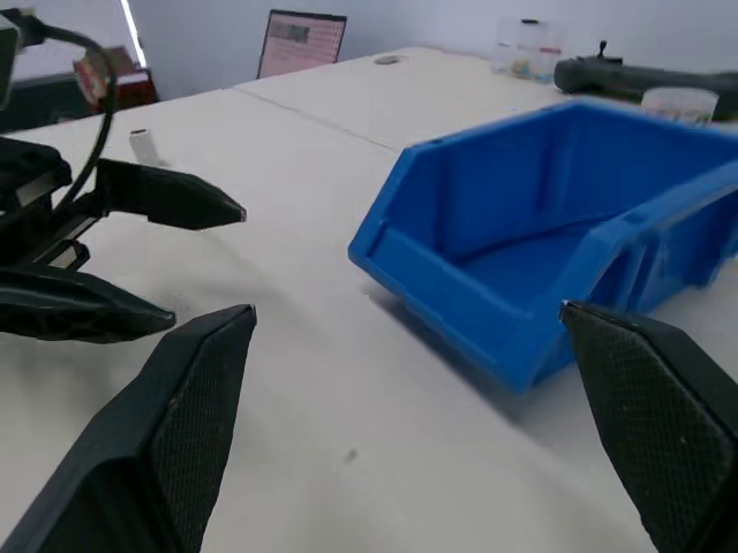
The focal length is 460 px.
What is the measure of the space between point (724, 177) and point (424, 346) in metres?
0.146

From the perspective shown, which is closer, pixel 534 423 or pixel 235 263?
pixel 534 423

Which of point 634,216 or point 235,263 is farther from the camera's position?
point 235,263

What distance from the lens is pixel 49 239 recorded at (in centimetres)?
19.7

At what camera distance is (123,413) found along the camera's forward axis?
6.2 cm

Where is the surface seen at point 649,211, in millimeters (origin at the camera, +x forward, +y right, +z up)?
(165, 106, 25)

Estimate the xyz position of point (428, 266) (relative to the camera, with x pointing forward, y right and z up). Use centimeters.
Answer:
(20.5, 2.9, 0.5)

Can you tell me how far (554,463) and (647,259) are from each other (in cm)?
8.7

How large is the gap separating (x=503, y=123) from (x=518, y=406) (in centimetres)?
15.1

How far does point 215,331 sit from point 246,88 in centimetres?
71.4

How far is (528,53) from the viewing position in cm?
64.2

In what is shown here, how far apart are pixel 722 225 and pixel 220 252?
0.277 meters

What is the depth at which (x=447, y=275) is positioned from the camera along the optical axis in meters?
0.196

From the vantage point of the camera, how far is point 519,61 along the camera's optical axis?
653mm

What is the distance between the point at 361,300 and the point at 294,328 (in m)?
0.041

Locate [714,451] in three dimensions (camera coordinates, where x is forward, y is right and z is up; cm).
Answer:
(5.9, 4.6, -2.3)

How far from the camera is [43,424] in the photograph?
0.199 meters

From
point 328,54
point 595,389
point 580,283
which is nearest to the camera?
point 595,389

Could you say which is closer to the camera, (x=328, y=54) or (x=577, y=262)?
(x=577, y=262)

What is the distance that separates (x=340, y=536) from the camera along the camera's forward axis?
0.492ft

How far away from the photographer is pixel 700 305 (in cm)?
23.0

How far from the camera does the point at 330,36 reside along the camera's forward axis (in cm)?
90.6

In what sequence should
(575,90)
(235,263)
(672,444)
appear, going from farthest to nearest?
(575,90)
(235,263)
(672,444)
